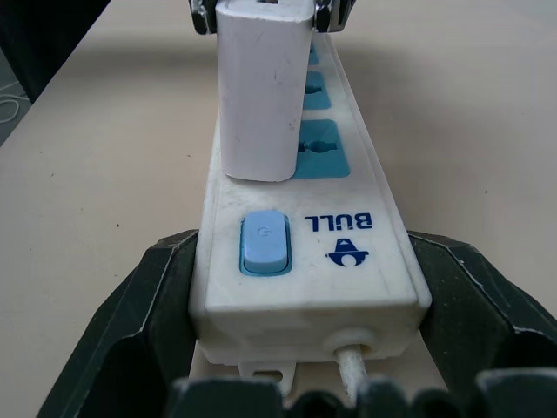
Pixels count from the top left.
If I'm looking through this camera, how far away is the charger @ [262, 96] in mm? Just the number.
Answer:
86
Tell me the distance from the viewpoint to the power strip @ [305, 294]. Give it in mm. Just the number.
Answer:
76
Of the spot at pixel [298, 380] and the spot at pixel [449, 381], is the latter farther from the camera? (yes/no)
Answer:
No
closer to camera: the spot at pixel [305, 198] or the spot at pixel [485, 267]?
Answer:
spot at pixel [485, 267]
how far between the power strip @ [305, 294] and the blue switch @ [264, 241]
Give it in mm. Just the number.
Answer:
16
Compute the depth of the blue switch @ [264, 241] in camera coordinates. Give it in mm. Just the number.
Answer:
83
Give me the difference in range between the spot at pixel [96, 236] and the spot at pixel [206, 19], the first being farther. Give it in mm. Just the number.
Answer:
58
